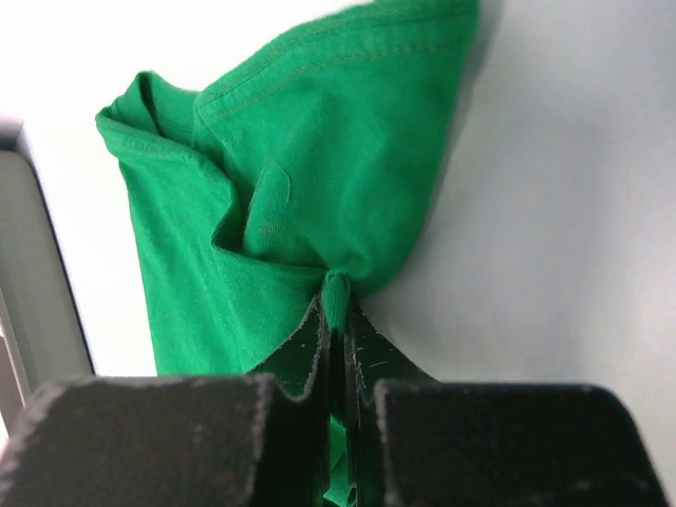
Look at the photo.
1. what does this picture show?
a dark gripper pinching a piece of green fabric over a pale surface.
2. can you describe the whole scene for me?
a bunched-up green cloth with stitched edges lies on a plain white-grey surface. two dark gripper fingers come in from the bottom and pinch part of it. there's a grey object with a dark edge partly in view on the left.
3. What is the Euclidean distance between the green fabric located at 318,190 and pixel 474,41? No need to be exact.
66 millimeters
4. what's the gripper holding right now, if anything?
a green cloth
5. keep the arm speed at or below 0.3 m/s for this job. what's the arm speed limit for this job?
0.3 m/s
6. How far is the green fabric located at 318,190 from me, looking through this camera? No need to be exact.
143 millimeters
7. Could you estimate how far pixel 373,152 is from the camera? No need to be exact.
130 millimeters
